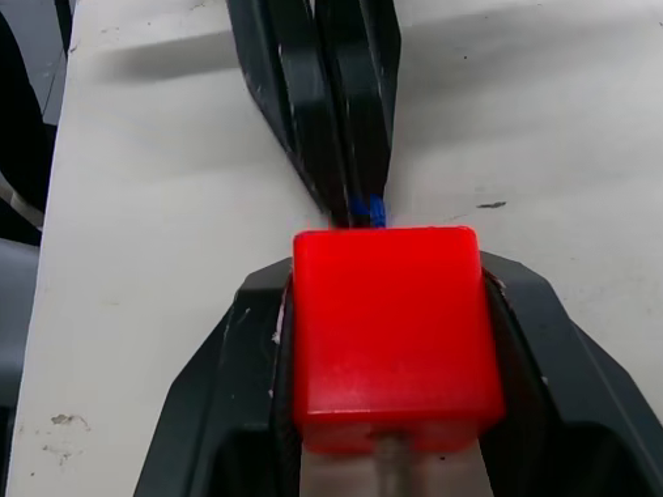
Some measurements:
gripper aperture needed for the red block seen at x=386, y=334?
Around 2.8 centimetres, I'd say.

